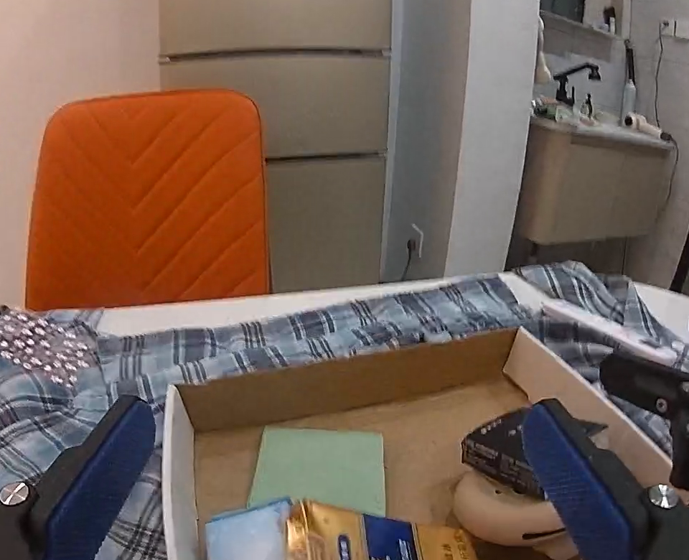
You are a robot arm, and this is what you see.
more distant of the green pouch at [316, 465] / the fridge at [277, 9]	fridge
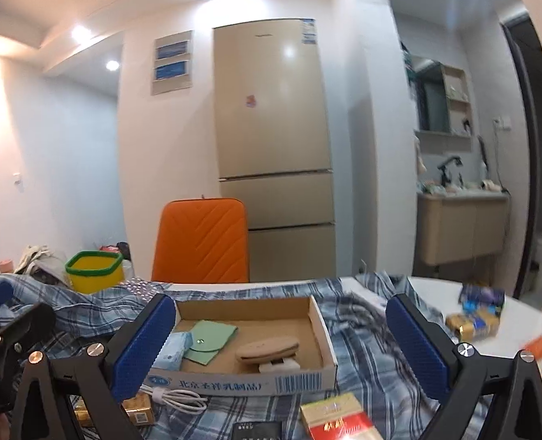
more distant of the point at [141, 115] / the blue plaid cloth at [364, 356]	point at [141, 115]
